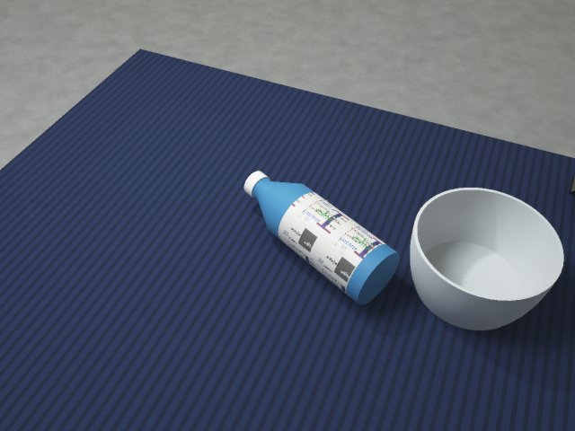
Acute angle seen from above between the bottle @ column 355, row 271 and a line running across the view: 46 deg
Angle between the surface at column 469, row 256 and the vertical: 90 deg
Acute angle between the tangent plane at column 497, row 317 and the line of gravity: 8 deg
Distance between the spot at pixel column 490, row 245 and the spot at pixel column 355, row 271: 7 in
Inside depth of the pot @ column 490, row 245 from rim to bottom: 3 in
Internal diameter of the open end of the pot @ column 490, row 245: 5 in
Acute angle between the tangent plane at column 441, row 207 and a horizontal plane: 86 deg
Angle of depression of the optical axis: 48 deg
